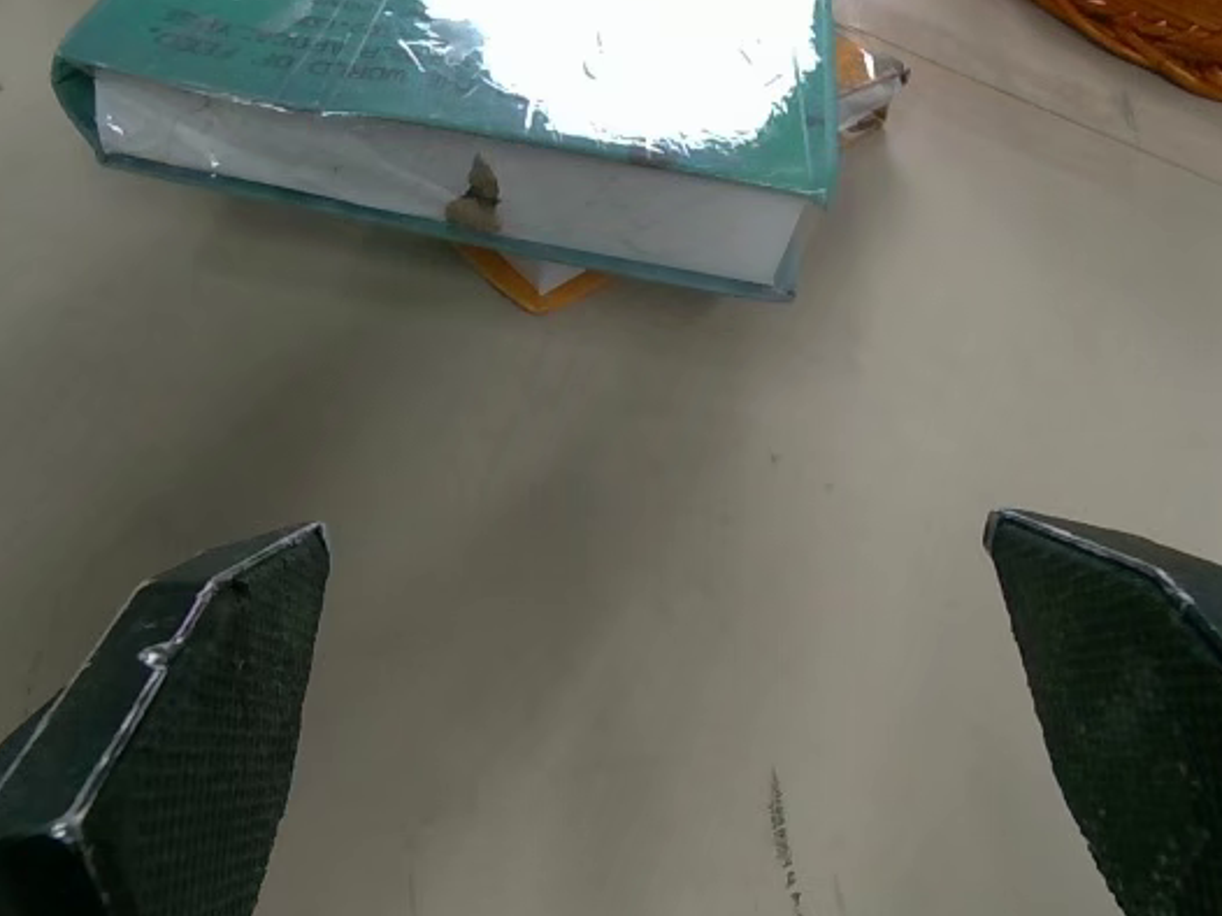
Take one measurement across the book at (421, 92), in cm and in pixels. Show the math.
Physical size: about 17.3 cm
Endpoints: (59, 92), (835, 92)
Size in the image = 835 - 59 = 776 px
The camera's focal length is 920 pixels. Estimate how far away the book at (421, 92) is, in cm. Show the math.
Distance from the camera = focal length * physical size / size in the image = 920 * 17.3 / 776 = 20.5 cm
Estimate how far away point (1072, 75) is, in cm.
33.9
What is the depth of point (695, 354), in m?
0.228
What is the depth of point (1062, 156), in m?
0.308
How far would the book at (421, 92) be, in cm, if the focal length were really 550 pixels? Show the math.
Distance from the camera = focal length * physical size / size in the image = 550 * 17.3 / 776 = 12.3 cm
